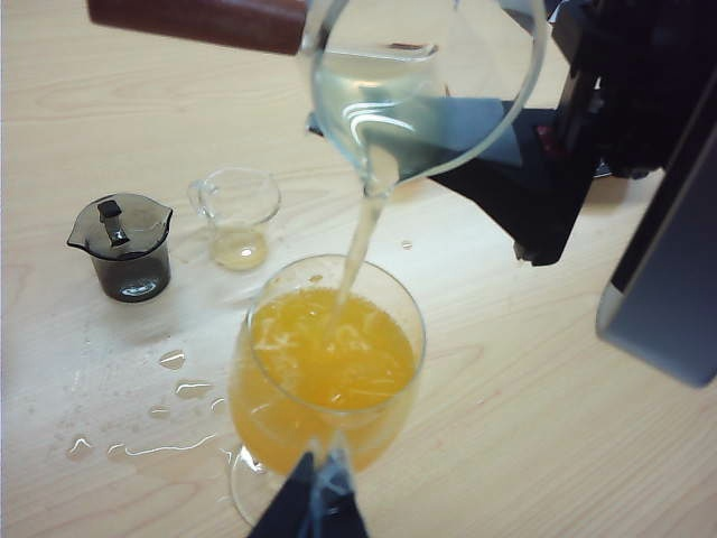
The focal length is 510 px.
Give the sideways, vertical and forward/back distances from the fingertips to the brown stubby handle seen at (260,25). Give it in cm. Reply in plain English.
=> 1.6 cm left, 7.2 cm up and 6.4 cm forward in the gripper frame.
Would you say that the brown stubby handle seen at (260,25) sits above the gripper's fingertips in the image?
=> Yes.
